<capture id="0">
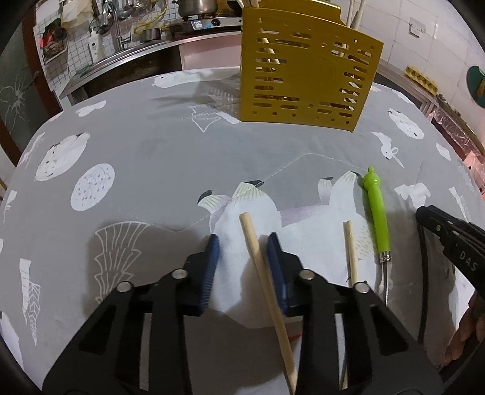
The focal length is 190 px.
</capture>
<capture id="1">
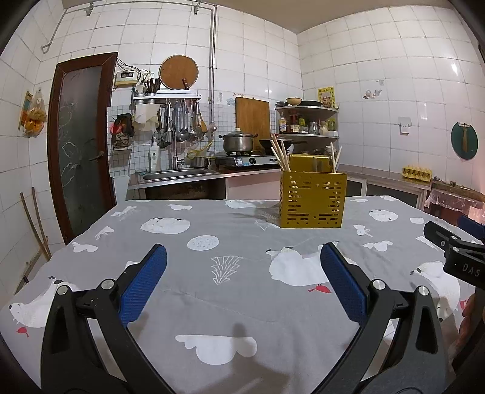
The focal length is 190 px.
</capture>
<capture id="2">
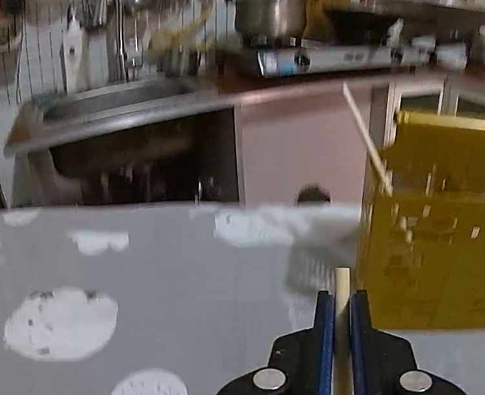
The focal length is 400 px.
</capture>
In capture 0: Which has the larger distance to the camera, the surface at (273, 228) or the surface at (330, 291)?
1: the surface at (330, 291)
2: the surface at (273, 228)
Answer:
2
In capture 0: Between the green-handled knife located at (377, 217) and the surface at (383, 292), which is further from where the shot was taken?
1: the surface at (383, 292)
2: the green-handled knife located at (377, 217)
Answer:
2
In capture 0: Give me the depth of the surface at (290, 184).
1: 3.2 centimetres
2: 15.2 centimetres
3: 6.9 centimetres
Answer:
2
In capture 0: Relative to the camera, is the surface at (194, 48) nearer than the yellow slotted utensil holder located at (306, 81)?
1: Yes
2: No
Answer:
2
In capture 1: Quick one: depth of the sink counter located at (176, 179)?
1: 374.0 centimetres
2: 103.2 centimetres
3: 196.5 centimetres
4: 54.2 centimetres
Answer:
2
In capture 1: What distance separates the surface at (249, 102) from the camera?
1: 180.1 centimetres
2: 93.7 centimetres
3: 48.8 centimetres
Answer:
1
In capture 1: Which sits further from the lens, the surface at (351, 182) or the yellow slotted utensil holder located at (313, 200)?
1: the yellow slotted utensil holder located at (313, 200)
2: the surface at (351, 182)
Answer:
2
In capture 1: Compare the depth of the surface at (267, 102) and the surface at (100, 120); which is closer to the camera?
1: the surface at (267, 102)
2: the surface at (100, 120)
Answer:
2
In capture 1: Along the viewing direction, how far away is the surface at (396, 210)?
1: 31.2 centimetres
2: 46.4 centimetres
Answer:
2
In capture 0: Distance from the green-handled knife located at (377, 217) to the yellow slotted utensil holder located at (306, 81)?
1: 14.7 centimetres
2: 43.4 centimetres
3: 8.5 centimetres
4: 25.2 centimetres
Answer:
1
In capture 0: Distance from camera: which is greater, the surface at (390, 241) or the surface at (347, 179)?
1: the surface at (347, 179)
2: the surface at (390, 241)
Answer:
1
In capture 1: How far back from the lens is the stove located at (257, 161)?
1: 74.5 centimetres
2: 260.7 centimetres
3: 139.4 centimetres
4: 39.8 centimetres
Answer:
3
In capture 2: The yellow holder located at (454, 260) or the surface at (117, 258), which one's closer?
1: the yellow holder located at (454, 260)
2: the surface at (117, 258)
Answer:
1
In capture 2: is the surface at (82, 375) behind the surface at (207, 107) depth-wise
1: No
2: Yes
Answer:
1
